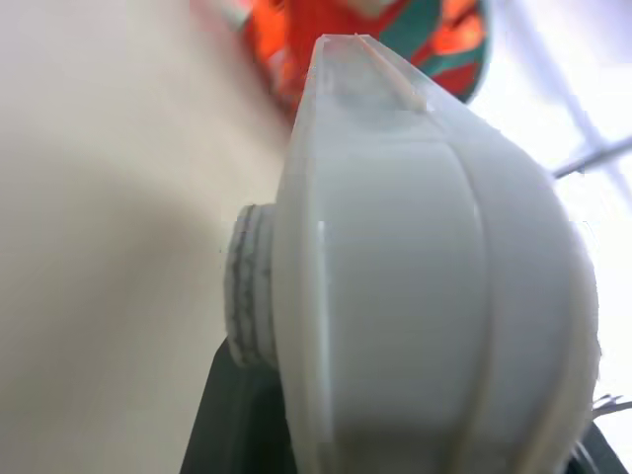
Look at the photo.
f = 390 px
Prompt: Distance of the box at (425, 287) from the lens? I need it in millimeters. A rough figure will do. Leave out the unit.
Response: 52

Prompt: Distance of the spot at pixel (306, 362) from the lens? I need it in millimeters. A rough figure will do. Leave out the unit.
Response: 54

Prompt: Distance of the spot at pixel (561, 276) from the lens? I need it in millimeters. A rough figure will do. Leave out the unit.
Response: 52

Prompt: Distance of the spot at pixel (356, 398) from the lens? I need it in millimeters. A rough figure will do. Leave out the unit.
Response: 52

